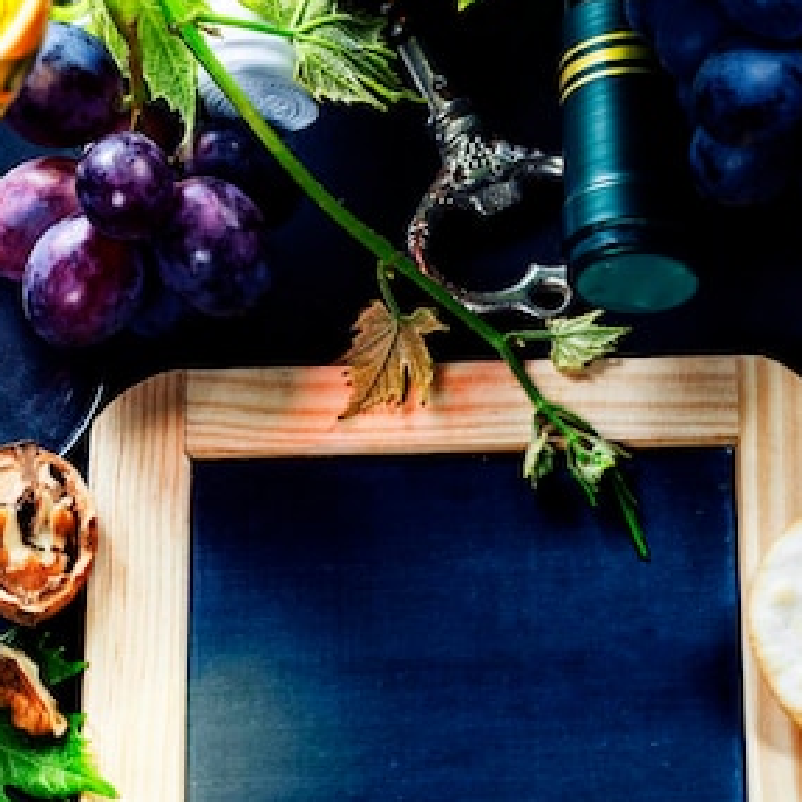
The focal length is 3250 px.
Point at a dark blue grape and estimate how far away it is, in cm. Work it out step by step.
Pixel: (213, 247)
Endpoints: (197, 174), (230, 314)
Span in the image = sqrt((230 - 197)^2 + (314 - 174)^2) = 144 px
True span: about 3.0 cm
Depth = focal length * true span / span in the image = 3250 * 3.0 / 144 = 67.7 cm
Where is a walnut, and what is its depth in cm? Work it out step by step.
Pixel: (26, 532)
Endpoints: (20, 442), (34, 621)
Span in the image = sqrt((34 - 20)^2 + (621 - 442)^2) = 180 px
True span: about 3.9 cm
Depth = focal length * true span / span in the image = 3250 * 3.9 / 180 = 70.4 cm
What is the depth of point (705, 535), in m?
0.708
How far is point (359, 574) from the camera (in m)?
0.711
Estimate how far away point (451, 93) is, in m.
0.710
